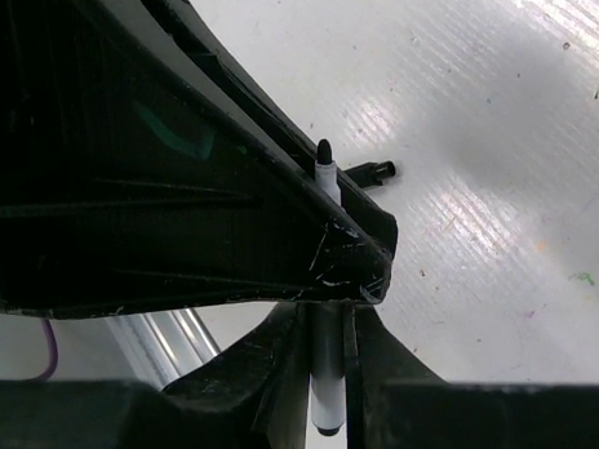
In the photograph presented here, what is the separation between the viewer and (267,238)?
0.112 m

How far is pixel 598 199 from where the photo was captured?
208 millimetres

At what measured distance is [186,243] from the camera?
0.112 metres

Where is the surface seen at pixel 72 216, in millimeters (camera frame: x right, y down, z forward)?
(-46, -2, 108)

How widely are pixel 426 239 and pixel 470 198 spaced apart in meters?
0.032

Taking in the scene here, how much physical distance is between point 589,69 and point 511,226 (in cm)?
7.6

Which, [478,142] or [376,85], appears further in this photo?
[376,85]

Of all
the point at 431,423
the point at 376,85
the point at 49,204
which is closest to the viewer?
the point at 431,423

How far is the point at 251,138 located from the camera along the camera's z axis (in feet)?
0.330

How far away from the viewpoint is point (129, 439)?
0.117ft

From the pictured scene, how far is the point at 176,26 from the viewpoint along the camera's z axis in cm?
10.6

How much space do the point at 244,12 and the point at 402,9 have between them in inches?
4.50

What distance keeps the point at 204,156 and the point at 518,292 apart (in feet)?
0.601

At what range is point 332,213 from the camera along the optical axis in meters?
0.109

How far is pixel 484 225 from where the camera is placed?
24.0cm

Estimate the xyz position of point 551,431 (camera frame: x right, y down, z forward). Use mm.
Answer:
(16, 13, 31)

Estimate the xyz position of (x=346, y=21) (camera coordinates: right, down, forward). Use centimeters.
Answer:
(2.6, -11.3, 28.2)

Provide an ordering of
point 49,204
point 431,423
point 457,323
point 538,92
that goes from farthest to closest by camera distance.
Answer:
point 457,323
point 538,92
point 49,204
point 431,423

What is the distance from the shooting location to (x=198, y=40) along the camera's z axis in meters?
0.109

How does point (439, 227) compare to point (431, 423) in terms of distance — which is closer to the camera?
point (431, 423)

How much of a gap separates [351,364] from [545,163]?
176 mm

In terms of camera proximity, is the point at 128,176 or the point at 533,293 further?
the point at 533,293

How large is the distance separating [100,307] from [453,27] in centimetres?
21.1
